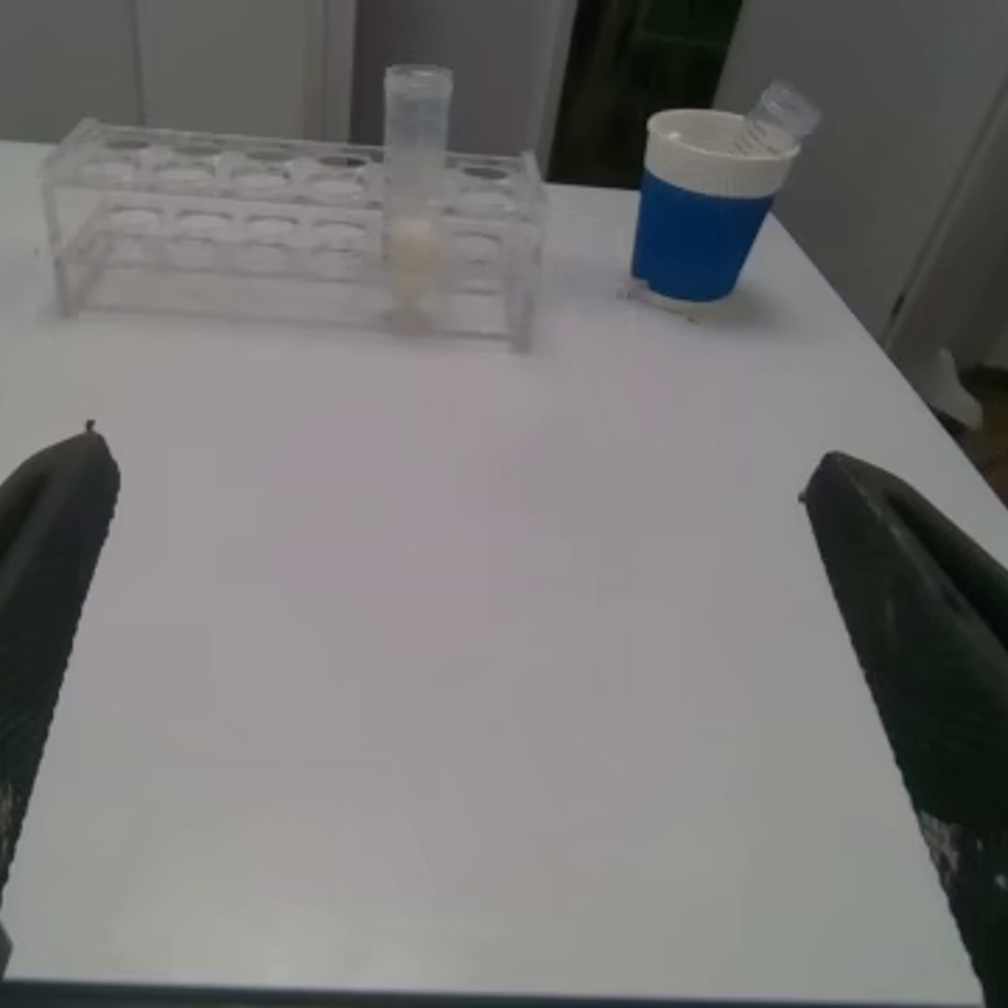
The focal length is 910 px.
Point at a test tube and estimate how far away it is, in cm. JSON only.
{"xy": [421, 85], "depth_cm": 40.4}
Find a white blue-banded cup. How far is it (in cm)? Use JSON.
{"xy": [712, 180], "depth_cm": 45.3}
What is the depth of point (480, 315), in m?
0.481
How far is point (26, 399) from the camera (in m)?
0.398
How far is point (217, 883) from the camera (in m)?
0.233
